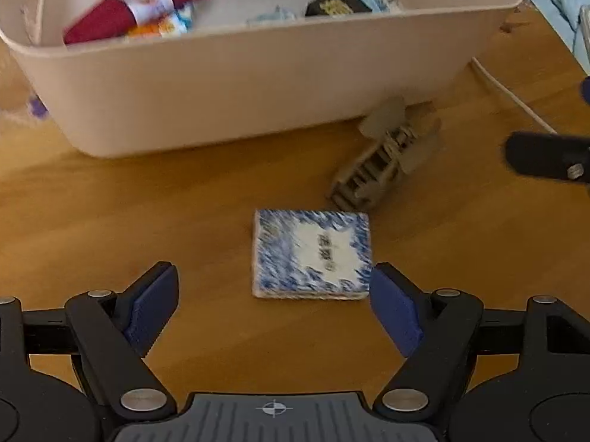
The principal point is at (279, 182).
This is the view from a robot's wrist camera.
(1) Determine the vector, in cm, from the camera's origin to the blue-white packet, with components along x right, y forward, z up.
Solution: (1.7, 25.5, -4.8)
